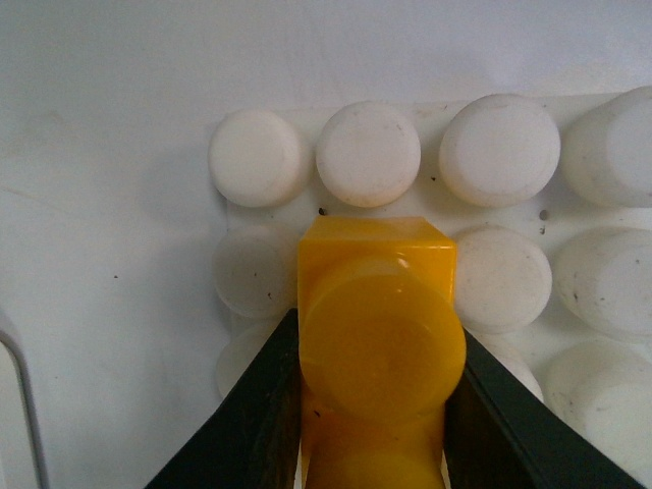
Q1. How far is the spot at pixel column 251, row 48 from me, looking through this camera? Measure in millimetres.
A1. Maybe 128 millimetres.

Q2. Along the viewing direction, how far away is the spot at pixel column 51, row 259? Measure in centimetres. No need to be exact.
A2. I'd say 15 centimetres.

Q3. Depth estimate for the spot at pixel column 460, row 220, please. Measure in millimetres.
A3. Its depth is about 115 millimetres.

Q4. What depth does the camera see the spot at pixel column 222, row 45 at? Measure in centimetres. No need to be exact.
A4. 13 centimetres, roughly.

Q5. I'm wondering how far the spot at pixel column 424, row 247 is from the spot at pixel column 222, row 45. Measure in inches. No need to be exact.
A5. About 4 inches.

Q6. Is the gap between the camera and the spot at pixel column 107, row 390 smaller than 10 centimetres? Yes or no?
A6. No.

